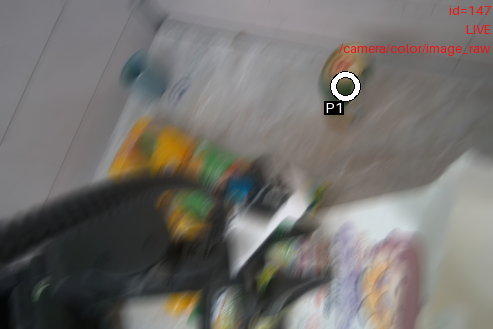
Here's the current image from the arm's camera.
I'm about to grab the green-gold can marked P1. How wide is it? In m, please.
0.064
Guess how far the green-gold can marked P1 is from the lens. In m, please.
0.326
